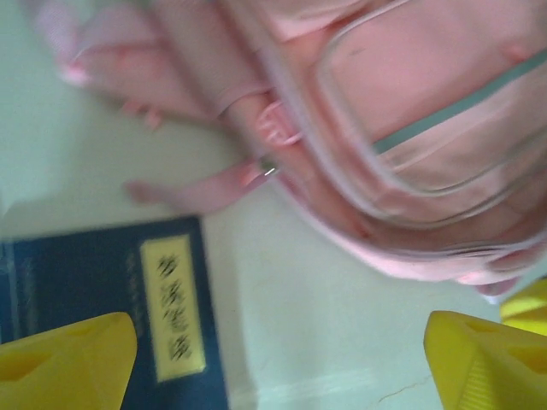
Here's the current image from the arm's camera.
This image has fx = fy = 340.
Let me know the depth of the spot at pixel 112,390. 8.3 centimeters
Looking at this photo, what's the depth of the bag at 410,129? 24.3 centimeters
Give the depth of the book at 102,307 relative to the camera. 22.0 centimeters
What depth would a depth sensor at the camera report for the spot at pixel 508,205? 27.7 centimeters
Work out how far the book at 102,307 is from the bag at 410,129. 24.6 centimeters
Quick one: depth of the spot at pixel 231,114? 24.4 centimeters
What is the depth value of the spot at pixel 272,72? 23.9 centimeters
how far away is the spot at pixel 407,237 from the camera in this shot 25.7 centimeters
